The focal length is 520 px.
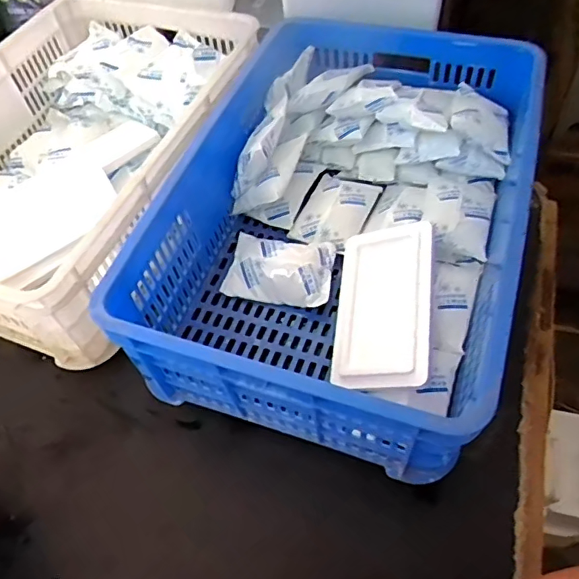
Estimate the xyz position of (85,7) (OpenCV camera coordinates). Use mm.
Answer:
(-366, -506, 929)

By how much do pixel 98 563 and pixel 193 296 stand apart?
340 millimetres

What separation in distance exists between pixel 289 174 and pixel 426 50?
0.292m

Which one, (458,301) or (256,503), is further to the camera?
(458,301)

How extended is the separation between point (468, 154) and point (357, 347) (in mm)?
331

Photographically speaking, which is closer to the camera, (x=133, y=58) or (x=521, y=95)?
(x=521, y=95)

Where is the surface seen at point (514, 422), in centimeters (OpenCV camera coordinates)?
(26.3, 15.6, 60.8)

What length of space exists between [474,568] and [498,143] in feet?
1.762

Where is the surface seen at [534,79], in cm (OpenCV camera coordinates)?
(32.7, -28.0, 69.4)

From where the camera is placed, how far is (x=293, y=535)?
569 millimetres

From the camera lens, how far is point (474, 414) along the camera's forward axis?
17.07 inches

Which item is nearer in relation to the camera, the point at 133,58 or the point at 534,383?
the point at 534,383

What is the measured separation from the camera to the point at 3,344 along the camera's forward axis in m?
0.728

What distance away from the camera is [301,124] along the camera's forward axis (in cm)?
81.2

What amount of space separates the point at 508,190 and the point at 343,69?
326 millimetres

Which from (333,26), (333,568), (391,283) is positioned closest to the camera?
(333,568)

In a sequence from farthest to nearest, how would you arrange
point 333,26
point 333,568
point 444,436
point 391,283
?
point 333,26, point 391,283, point 333,568, point 444,436

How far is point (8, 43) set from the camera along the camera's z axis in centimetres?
85.6

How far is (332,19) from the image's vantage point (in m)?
0.828

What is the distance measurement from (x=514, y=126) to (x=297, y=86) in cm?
32.5

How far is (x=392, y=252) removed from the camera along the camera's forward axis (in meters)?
0.678

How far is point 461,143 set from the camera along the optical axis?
73.4 centimetres

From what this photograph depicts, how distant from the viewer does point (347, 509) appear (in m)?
0.573
